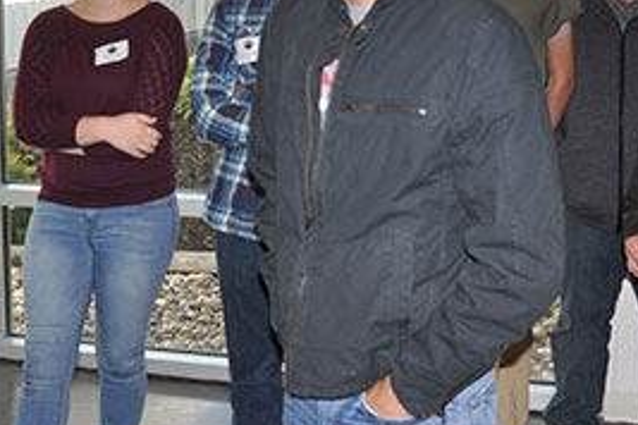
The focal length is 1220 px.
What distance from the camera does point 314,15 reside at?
224 cm

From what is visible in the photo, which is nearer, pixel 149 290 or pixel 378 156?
pixel 378 156

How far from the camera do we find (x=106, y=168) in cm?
350

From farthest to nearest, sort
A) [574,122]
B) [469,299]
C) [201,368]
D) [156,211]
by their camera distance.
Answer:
[201,368]
[574,122]
[156,211]
[469,299]

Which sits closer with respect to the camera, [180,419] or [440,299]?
[440,299]

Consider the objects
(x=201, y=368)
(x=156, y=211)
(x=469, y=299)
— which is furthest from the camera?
(x=201, y=368)

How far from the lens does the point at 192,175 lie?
5.61 metres

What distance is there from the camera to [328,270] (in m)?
2.09

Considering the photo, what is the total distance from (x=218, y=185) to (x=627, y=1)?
1847mm

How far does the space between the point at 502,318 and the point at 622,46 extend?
2.65 meters

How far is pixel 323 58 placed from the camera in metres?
2.15

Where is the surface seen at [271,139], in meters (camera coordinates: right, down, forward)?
(-0.10, -0.15, 2.44)

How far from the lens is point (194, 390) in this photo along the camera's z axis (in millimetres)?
5396

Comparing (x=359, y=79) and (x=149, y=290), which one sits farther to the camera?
(x=149, y=290)

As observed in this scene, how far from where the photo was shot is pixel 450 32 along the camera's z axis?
6.63 feet

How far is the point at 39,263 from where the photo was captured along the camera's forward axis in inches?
139

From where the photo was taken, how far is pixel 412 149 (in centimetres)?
202

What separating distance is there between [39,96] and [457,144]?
1898 millimetres

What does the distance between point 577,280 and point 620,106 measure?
66 centimetres

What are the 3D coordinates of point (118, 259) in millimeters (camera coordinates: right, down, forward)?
(-583, 136, 3529)

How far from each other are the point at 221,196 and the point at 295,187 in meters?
1.27

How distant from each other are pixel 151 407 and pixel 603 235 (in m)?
1.97

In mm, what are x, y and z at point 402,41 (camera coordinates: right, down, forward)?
(139, -286, 2044)
